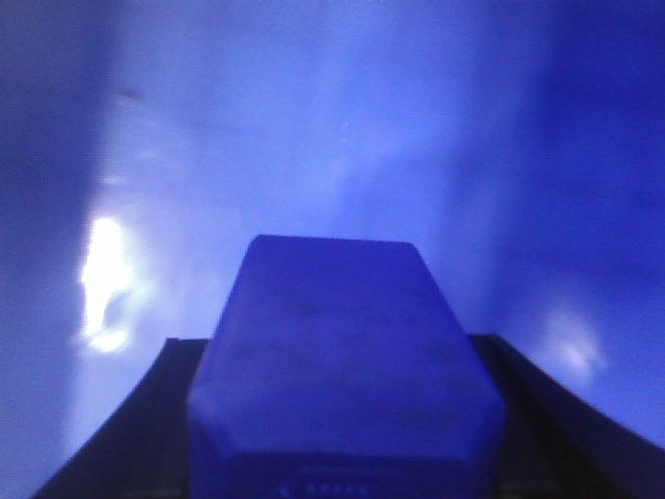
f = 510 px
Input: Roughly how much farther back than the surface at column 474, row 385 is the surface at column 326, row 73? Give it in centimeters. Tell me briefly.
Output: Something like 9.6 centimeters.
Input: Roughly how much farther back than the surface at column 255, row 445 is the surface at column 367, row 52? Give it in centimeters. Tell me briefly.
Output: Something like 10.6 centimeters.
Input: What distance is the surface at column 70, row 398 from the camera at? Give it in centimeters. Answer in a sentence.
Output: It's 17.2 centimeters away.
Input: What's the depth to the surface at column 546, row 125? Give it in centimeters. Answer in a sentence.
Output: The depth is 17.8 centimeters.
